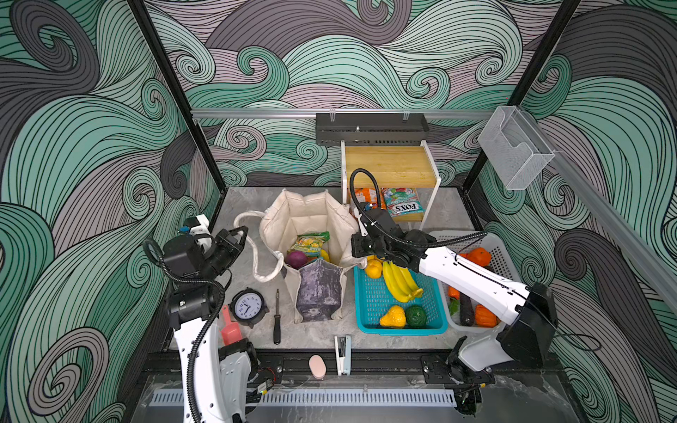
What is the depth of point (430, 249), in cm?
52.7
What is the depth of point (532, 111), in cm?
87.1
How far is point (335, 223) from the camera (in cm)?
83.5
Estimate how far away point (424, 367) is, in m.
0.748
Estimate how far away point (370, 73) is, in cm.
87.4
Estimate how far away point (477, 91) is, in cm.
92.4
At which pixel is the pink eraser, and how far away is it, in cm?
(317, 365), 74.3 cm
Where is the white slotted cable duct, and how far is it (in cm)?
(331, 397), 71.5 cm
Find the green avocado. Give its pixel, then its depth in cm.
(415, 316), 79.8 cm
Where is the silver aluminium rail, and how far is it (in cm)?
(476, 114), 96.5 cm
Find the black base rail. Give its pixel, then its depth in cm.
(284, 367), 75.7 cm
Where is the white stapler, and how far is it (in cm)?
(343, 344), 77.1 cm
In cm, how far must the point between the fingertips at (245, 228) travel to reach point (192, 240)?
19.6
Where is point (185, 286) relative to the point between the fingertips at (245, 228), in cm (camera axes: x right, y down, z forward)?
-5.3, 10.0, -19.1
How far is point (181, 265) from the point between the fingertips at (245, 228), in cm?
22.6
